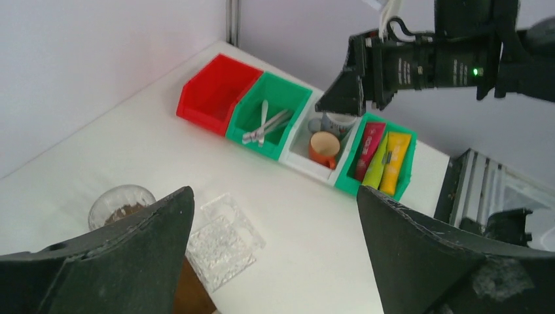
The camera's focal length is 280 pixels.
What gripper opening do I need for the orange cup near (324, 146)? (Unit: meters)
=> 0.060 m.
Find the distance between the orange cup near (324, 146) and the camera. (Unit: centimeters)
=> 56.7 cm.
